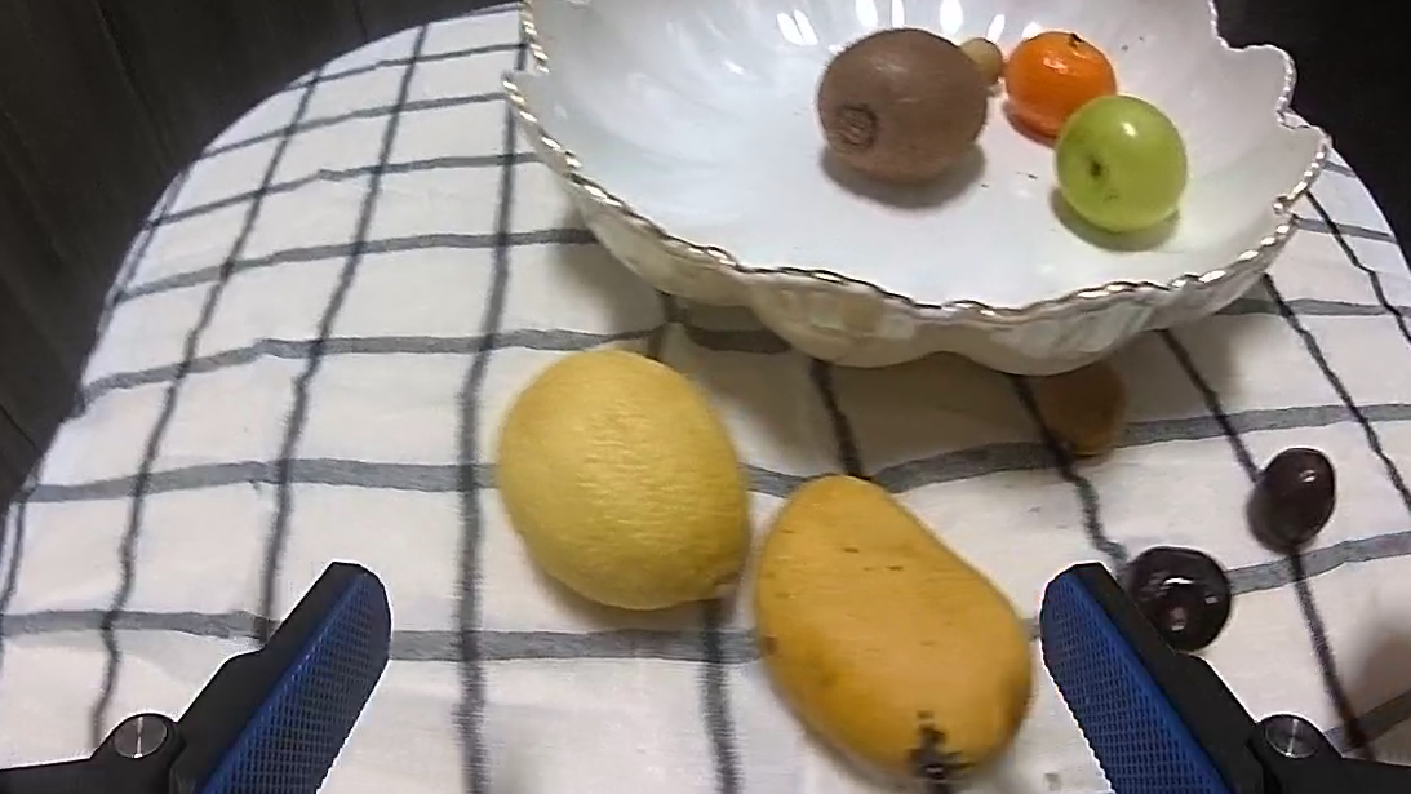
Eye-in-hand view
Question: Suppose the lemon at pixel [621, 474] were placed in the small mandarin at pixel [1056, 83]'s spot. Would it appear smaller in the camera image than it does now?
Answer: yes

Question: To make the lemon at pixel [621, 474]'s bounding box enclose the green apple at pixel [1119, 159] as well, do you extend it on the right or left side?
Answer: right

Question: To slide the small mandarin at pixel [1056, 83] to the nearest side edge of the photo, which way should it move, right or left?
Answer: right

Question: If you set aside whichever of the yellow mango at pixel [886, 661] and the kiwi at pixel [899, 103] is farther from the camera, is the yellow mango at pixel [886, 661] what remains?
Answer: yes

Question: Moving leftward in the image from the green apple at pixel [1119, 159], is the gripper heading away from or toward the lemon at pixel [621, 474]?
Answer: toward

